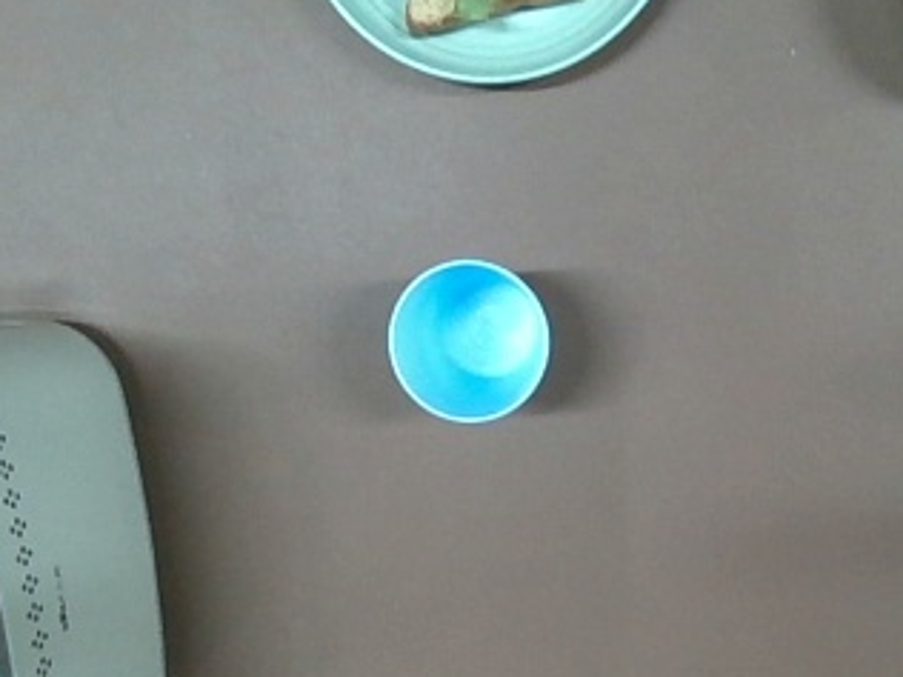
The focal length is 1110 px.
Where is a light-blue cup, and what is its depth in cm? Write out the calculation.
Pixel: (467, 327)
Edge pixels: (390, 341), (550, 341)
Size in the image = 550 - 390 = 160 px
True size: about 8.6 cm
Depth = focal length * true size / size in the image = 1110 * 8.6 / 160 = 59.7 cm
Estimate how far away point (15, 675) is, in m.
0.48
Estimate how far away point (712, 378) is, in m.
0.61
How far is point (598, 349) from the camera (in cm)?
60.6
